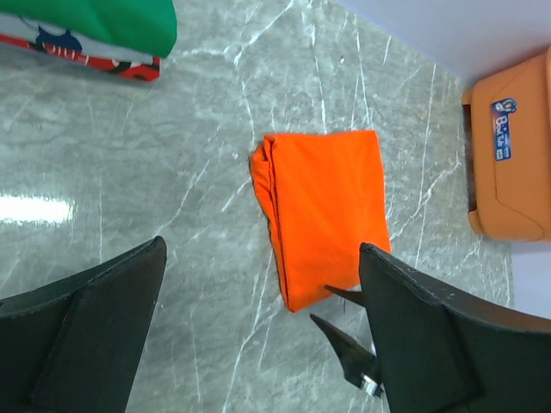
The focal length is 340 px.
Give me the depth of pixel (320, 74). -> 48.2 centimetres
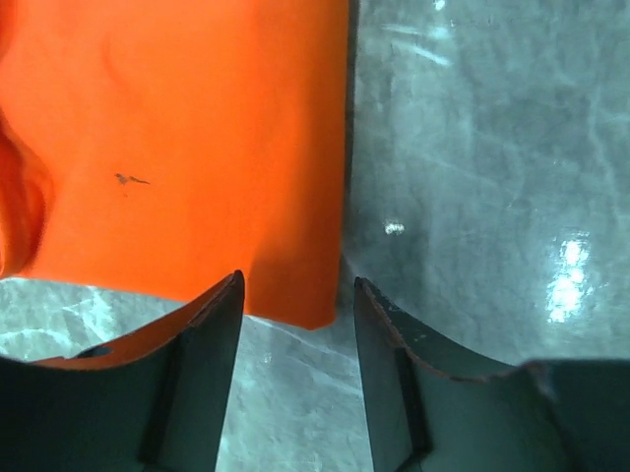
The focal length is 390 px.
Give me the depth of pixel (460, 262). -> 14.9 centimetres
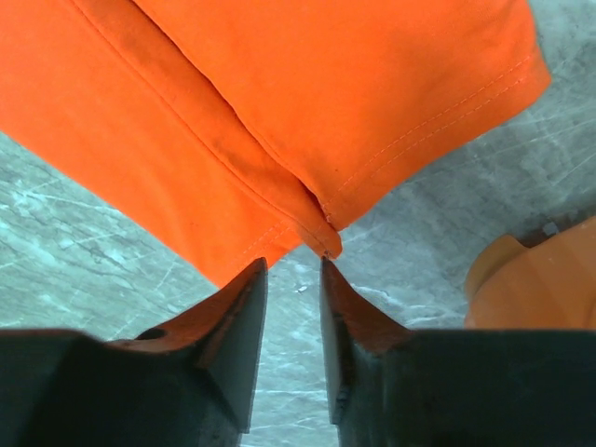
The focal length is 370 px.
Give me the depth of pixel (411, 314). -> 26.3 centimetres
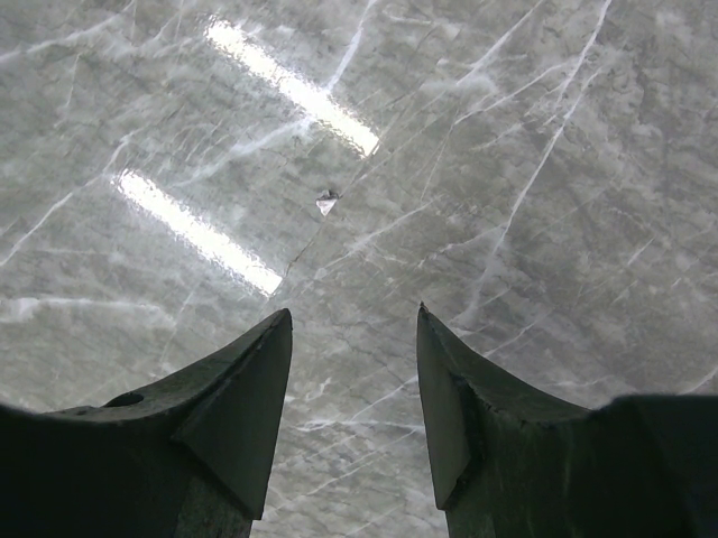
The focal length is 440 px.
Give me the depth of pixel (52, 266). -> 24.8 centimetres
